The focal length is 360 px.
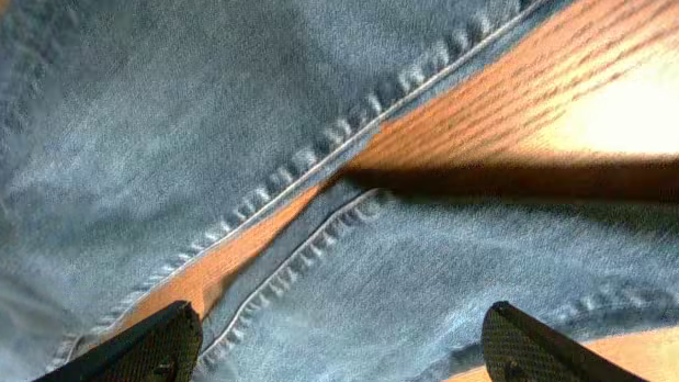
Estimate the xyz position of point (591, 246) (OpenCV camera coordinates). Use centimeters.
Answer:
(11.6, 2.6, 16.3)

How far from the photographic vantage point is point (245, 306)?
0.242 meters

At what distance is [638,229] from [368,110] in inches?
5.12

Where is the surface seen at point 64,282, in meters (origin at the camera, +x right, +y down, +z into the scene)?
(-0.174, 0.058, 0.223)

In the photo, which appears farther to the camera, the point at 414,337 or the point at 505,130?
the point at 414,337

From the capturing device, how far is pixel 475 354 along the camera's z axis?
0.223 meters

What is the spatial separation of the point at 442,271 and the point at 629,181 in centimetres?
9.6

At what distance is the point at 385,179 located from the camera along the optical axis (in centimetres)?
18.0

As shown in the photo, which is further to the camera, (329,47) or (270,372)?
(270,372)

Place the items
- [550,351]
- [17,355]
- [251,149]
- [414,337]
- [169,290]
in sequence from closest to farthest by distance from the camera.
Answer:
[550,351], [251,149], [414,337], [169,290], [17,355]

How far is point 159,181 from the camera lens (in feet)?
0.631

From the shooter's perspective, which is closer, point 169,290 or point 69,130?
point 69,130

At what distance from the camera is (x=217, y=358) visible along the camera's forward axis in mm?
275

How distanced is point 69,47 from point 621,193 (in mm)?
273

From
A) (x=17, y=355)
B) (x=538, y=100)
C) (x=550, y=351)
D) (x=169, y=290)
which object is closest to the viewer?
(x=550, y=351)

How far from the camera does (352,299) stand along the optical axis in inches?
8.65

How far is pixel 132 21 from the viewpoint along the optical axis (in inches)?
6.41

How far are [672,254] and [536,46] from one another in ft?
0.351

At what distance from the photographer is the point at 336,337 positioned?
24.1 centimetres

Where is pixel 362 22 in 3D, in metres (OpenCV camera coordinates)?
(0.009, -0.069, 0.145)

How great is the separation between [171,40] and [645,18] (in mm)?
193

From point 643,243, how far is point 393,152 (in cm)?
11.7

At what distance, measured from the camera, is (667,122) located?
5.63 inches
